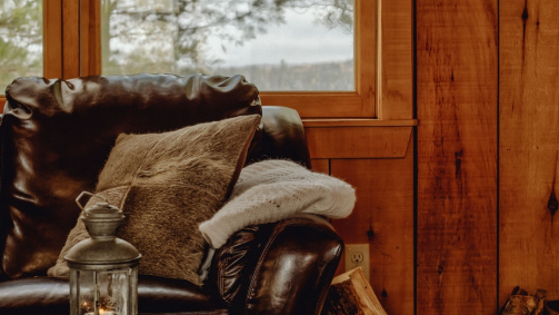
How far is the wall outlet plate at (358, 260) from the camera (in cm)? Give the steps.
Endpoints: (367, 243), (368, 279)
Real size ≈ 11.6 cm
Size in the image = √((368 - 367)² + (279 - 243)²) = 36 px
Focal length ≈ 780 px
Depth = focal length × real size / size in the image = 780 × 11.6 / 36 = 251.3 cm
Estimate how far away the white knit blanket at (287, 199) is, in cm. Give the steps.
Endpoints: (198, 227), (354, 188)
Real size ≈ 35.3 cm
Size in the image = √((354 - 198)² + (227 - 188)²) = 161 px
Depth = focal length × real size / size in the image = 780 × 35.3 / 161 = 171.0 cm
